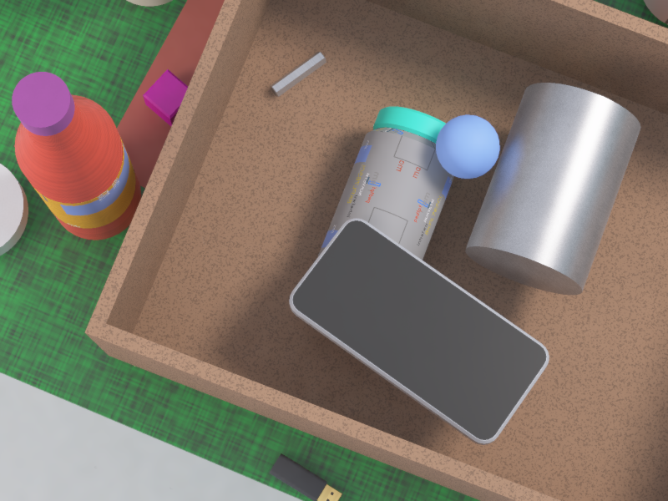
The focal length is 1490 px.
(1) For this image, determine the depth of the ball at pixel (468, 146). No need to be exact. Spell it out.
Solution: thirty-six inches
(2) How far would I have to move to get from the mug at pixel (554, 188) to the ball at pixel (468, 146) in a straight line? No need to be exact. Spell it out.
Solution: two inches
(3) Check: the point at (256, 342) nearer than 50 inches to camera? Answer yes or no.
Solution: yes
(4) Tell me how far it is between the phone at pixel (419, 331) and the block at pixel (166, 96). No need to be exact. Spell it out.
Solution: nine inches
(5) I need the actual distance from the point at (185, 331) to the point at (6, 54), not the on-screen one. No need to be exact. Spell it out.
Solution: nine inches
